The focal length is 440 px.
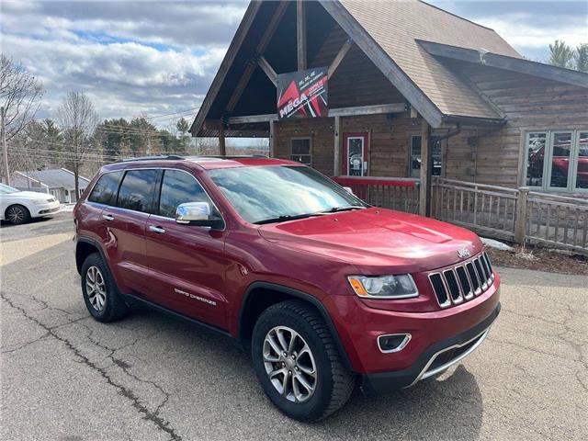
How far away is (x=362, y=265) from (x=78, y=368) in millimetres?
2723

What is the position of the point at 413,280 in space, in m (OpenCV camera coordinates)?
(0.73, 0.37, 2.70)

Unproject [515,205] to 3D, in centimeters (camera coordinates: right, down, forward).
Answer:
(418, -29, 832)

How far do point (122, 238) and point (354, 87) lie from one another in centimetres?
1048

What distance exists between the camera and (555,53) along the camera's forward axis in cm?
2522

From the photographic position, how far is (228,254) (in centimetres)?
332

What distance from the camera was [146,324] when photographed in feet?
15.7

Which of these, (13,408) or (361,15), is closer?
(13,408)

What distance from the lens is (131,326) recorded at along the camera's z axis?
15.5ft

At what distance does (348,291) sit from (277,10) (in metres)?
10.7

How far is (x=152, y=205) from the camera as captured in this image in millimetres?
4188

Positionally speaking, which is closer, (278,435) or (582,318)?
(278,435)

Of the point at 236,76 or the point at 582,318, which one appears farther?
the point at 236,76

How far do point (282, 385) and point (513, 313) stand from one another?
309 centimetres

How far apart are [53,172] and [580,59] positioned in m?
56.1

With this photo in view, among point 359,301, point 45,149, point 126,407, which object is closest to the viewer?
point 359,301

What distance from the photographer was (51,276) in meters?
7.03

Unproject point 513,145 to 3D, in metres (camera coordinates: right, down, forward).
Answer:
(5.27, -1.80, 10.62)

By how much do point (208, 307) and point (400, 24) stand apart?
11288 mm

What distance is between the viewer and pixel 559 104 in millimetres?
9773

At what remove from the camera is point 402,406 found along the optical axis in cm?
313

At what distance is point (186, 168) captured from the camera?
13.0 feet

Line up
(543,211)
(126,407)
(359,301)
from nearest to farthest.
(359,301) → (126,407) → (543,211)
